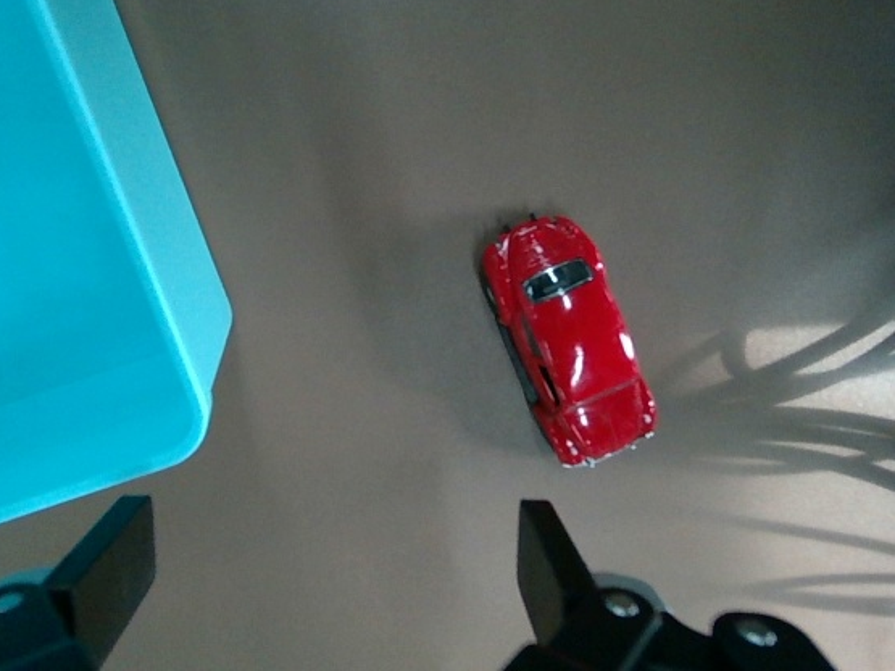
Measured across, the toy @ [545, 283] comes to 5cm.
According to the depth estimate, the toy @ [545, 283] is 24cm from the camera.
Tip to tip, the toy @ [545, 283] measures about 10cm.
